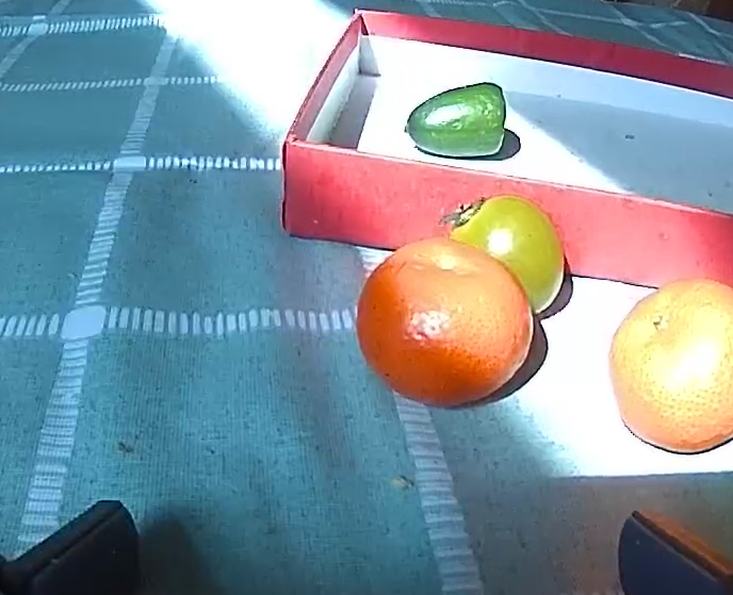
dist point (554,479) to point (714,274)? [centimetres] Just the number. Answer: 11.0
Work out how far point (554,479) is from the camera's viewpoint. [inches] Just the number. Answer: 7.2
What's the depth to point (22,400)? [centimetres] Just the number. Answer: 18.8
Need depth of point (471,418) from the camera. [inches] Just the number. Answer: 7.8
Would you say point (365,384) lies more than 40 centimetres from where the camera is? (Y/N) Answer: N
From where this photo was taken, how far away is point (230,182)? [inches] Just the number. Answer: 11.6
